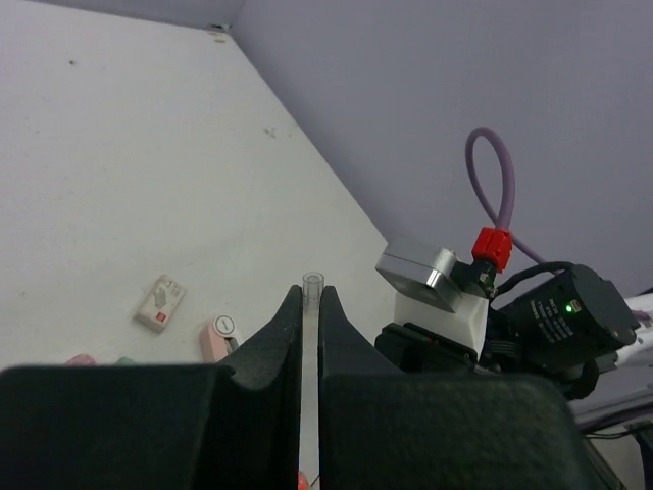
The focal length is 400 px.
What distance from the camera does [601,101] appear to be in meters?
0.572

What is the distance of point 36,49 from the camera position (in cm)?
49.0

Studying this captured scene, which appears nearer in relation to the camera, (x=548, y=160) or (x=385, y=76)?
(x=548, y=160)

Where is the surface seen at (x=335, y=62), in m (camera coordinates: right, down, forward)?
(0.004, -0.358, 0.764)

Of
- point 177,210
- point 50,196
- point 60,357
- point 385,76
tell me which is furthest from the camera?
point 385,76

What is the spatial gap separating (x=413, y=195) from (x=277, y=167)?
0.871 feet

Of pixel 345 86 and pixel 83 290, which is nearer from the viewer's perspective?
pixel 83 290

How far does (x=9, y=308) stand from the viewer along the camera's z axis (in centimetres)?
33.0

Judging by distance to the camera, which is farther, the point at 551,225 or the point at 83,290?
the point at 551,225

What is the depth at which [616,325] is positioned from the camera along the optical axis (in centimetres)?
23.8

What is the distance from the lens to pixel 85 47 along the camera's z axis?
1.785 feet

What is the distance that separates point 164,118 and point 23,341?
35.9cm

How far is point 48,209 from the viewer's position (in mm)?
395

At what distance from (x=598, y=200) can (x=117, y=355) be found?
679 mm

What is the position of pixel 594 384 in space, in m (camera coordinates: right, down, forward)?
(0.210, 0.110, 0.317)

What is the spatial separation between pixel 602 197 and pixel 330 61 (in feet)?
1.748

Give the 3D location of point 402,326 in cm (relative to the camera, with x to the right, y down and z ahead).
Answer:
(4.5, 5.1, 25.8)

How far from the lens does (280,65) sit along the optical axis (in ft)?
2.714

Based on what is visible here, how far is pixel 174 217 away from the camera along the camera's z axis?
1.600ft

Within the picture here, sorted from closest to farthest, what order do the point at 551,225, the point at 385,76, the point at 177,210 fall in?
the point at 177,210 → the point at 551,225 → the point at 385,76

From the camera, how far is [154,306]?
15.52 inches

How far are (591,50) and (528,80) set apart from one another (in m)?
0.086

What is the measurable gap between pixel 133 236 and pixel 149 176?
0.098m
